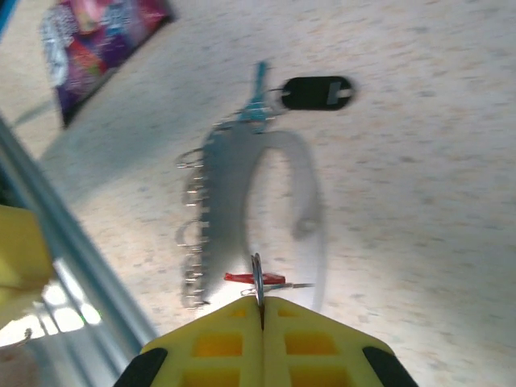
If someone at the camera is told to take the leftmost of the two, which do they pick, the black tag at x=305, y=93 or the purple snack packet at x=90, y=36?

the purple snack packet

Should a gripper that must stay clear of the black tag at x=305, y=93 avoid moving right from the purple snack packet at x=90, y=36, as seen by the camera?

yes

